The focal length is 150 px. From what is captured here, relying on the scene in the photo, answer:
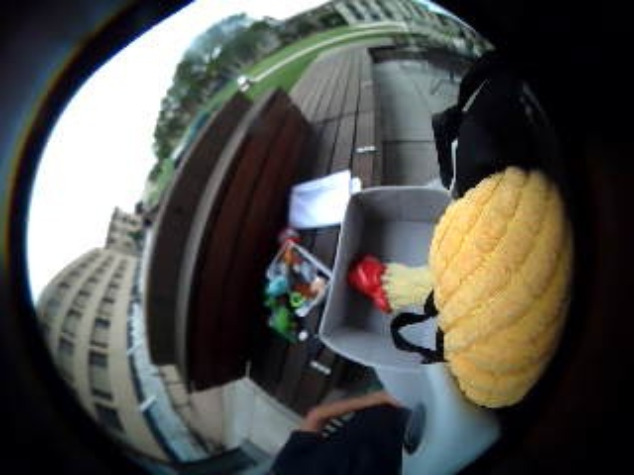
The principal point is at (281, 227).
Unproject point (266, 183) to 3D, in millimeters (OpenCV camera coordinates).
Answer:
(-100, -293, 989)

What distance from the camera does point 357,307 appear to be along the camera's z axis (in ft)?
1.220

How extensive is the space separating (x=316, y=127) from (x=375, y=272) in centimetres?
134.5

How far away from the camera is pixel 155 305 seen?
0.700 metres

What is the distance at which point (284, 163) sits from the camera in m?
1.090

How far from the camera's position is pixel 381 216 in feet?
1.290

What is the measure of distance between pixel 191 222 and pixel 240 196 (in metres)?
0.351

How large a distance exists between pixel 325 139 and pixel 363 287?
1151 mm

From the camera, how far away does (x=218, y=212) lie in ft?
2.577

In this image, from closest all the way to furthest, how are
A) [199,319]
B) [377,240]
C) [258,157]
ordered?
[377,240] → [199,319] → [258,157]

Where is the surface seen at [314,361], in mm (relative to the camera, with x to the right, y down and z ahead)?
(178, 741, 659)

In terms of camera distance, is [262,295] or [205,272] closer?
[205,272]

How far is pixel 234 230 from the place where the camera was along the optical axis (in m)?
0.850

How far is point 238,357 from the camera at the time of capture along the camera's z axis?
2.748 ft

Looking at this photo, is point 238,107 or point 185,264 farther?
point 238,107

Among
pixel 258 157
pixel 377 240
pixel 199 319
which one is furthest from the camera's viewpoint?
pixel 258 157

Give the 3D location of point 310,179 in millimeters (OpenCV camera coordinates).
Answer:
(202, -346, 1059)

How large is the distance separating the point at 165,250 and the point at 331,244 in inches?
38.15

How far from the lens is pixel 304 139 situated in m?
1.240

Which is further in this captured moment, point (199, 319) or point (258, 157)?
point (258, 157)

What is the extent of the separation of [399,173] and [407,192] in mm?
1056

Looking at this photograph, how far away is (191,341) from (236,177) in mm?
983

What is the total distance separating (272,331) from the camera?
0.868 m
